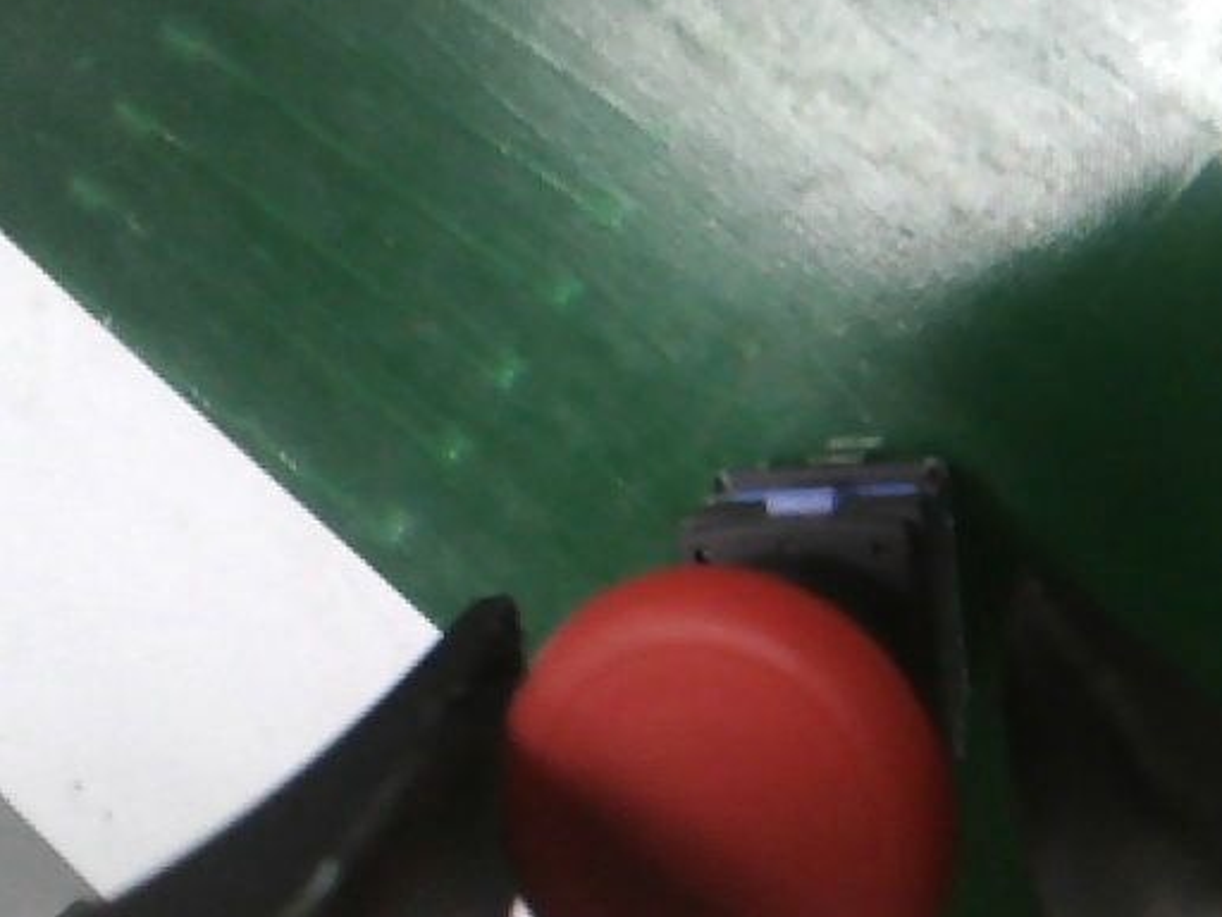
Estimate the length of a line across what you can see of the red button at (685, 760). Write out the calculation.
True span ~ 3.4 cm
Opposite edges: (507, 760), (943, 760)
Span in pixels = 943 - 507 = 436 px
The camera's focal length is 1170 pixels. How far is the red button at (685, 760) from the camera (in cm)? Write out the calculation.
Distance from the camera = focal length * true span / span in pixels = 1170 * 3.4 / 436 = 9.1 cm
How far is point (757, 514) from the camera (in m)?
0.115
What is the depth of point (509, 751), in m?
0.095
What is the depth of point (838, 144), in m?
0.161
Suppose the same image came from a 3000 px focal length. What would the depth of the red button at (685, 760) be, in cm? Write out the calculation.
Distance from the camera = focal length * true span / span in pixels = 3000 * 3.4 / 436 = 23.4 cm
